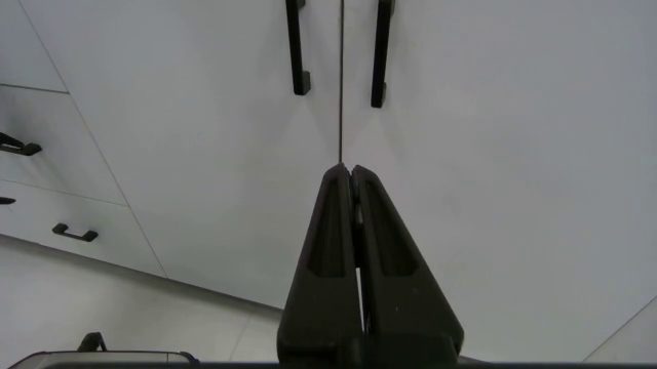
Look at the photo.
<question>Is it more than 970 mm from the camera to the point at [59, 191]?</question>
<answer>no</answer>
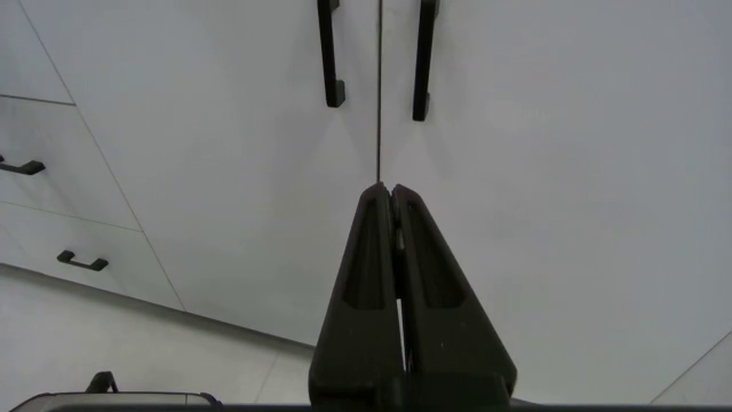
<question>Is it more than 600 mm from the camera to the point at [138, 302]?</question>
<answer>yes</answer>
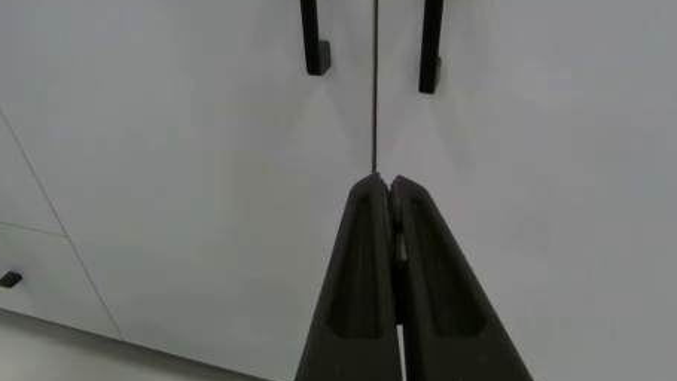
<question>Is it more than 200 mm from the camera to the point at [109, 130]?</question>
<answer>yes</answer>
